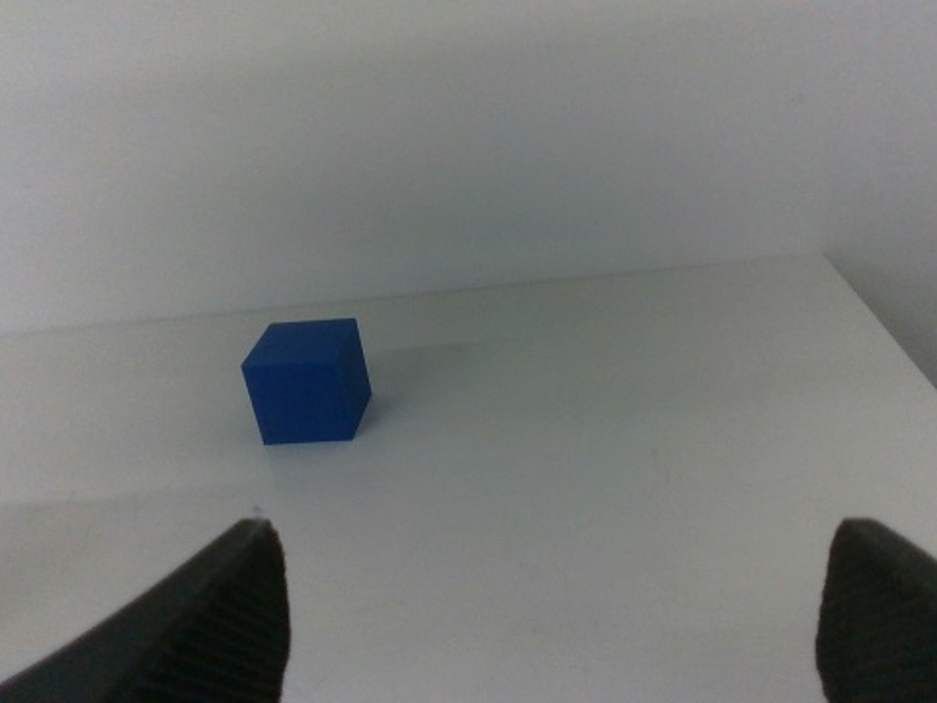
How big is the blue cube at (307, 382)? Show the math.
True size ~ 7.0 cm
Edge pixels: (247, 386), (368, 378)
Size in the image = sqrt((368 - 247)**2 + (386 - 378)**2) = 121 px
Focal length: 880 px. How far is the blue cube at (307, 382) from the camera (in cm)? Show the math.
Distance from the camera = focal length * true size / size in the image = 880 * 7.0 / 121 = 50.9 cm
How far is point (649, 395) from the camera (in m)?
0.50
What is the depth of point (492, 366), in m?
0.55
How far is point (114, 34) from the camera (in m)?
0.58
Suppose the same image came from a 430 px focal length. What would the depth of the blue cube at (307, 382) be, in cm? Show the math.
Distance from the camera = focal length * true size / size in the image = 430 * 7.0 / 121 = 24.9 cm
